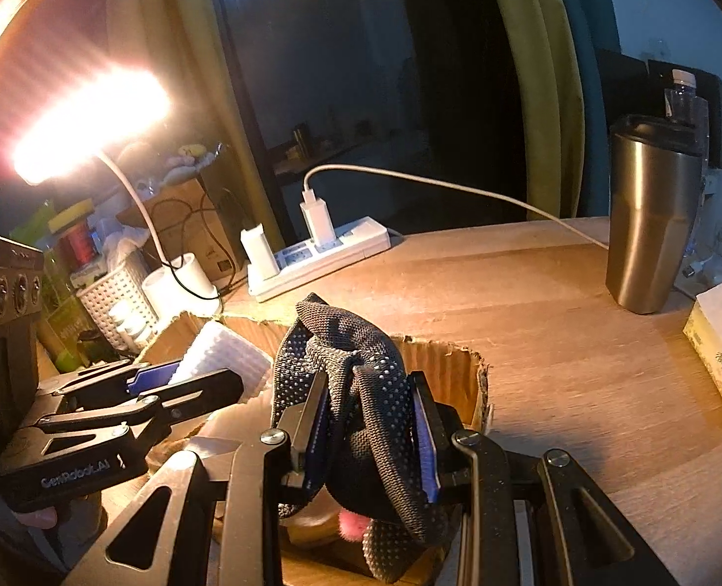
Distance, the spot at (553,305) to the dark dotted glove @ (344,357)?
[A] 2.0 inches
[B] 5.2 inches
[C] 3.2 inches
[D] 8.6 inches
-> D
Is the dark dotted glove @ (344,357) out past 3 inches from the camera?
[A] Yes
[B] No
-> A
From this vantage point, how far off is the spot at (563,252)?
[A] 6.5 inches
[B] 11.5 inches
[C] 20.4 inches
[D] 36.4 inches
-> B
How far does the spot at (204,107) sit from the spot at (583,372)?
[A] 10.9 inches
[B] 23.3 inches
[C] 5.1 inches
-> B
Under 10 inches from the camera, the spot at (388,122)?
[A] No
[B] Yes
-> A
